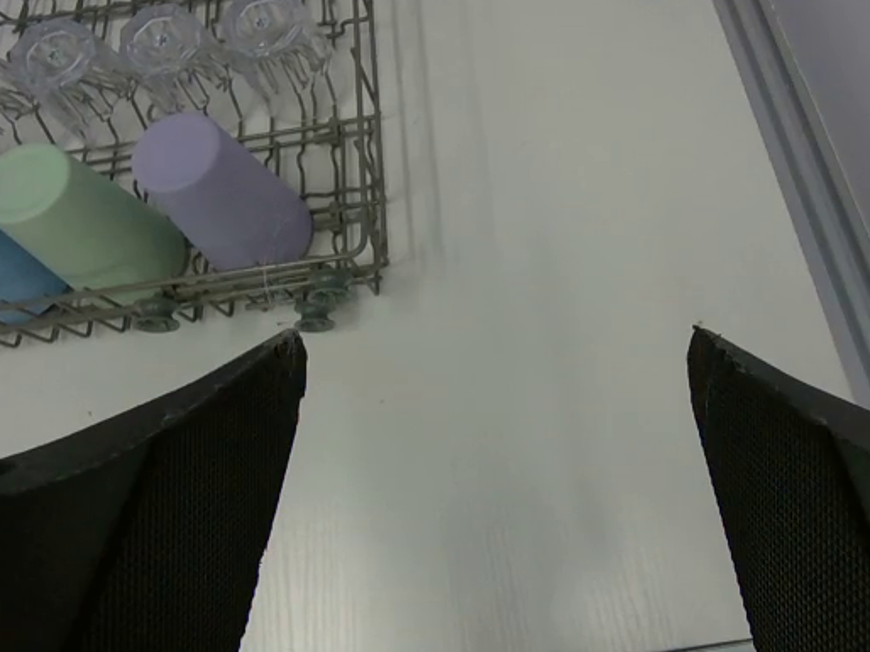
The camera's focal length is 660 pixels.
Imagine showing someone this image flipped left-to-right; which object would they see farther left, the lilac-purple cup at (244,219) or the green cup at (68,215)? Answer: the lilac-purple cup
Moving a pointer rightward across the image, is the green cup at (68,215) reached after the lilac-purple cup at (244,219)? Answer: no
